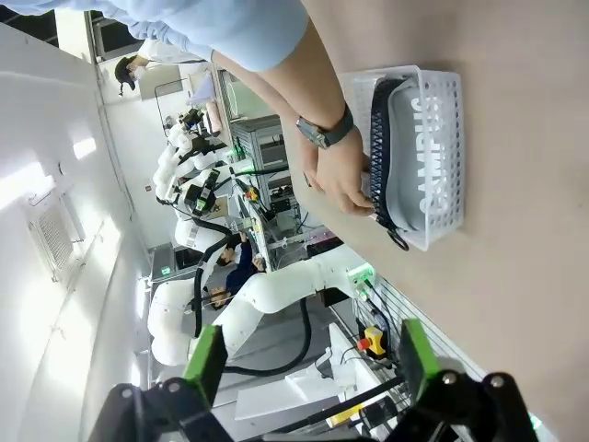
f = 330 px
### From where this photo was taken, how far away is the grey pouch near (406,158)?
Approximately 0.38 m

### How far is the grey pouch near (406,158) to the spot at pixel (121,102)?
Approximately 5.79 m

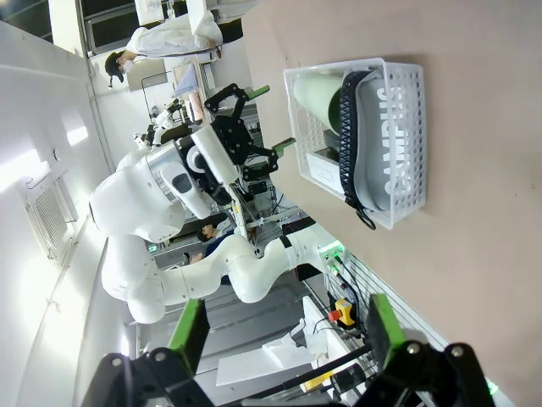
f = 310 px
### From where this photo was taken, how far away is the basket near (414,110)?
Approximately 0.34 m

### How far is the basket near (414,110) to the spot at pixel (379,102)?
Approximately 0.05 m

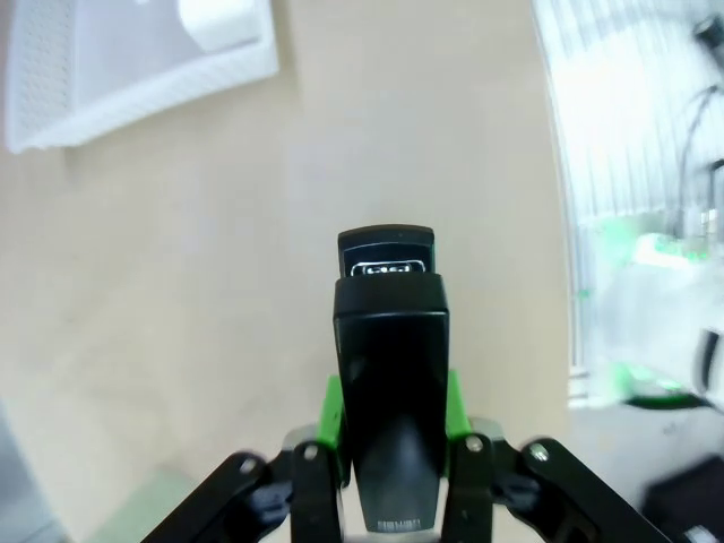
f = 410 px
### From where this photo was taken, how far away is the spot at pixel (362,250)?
Approximately 0.13 m

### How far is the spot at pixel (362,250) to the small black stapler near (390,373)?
Approximately 0.04 m

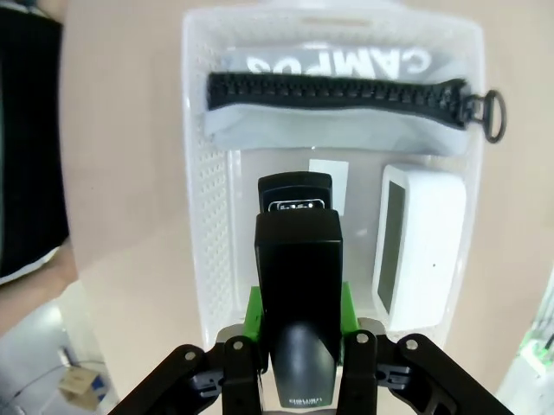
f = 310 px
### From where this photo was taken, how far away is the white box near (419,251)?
Approximately 0.22 m

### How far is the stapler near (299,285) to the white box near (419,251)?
Approximately 0.15 m

